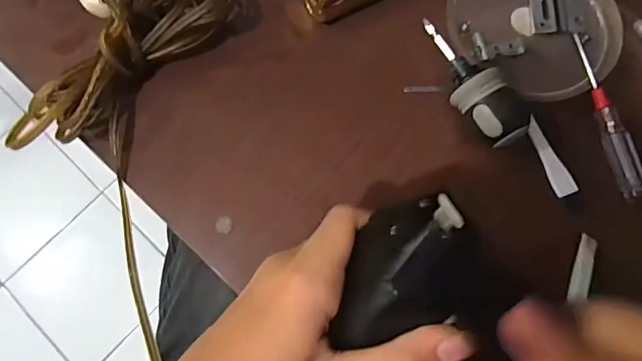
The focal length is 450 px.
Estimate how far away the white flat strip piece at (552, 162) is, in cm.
32.5
